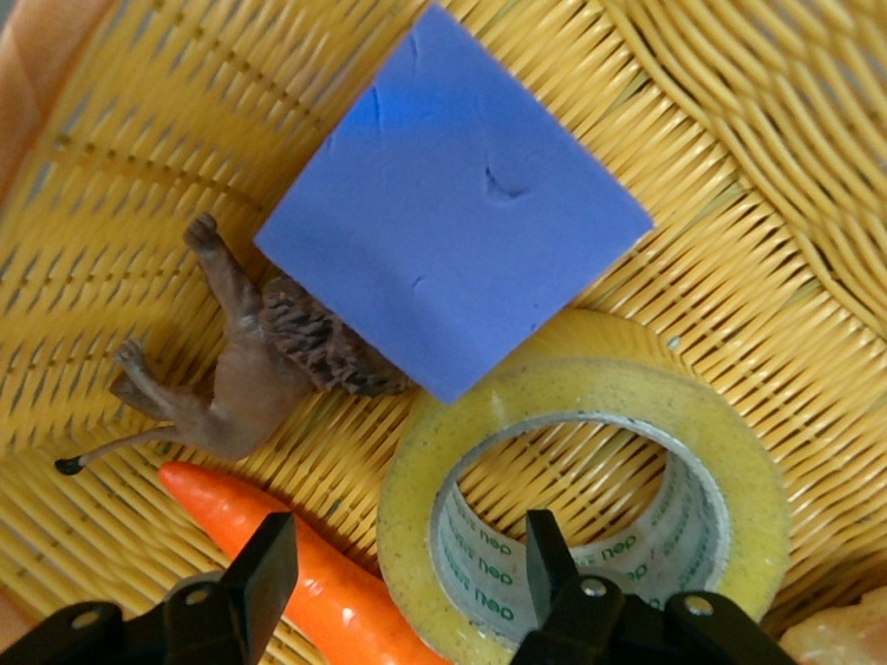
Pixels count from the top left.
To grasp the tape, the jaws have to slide right.
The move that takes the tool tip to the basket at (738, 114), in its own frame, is 8 centimeters to the right, 12 centimeters up and 2 centimeters back.
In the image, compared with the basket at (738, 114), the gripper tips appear lower.
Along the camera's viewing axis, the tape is 14 centimeters out.
